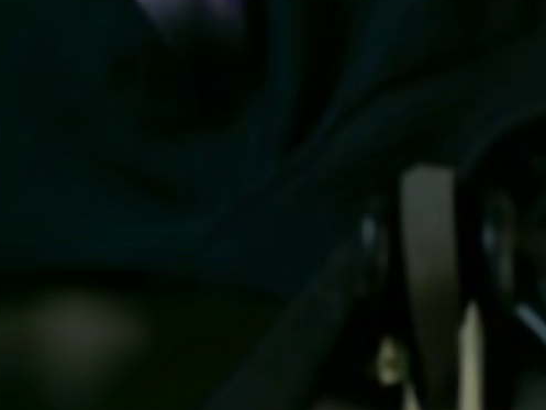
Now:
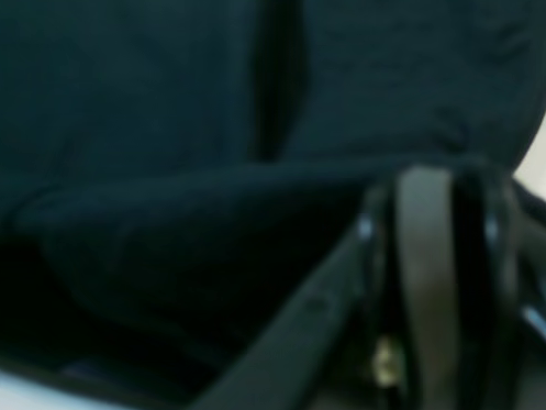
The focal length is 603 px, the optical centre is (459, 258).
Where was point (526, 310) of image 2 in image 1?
on the gripper
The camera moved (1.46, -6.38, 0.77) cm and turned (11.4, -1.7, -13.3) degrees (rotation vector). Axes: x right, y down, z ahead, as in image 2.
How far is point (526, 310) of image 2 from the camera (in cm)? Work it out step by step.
Same point in image 1: it moves with the camera, so can't triangulate
Depth by eye ≈ 8.8 cm
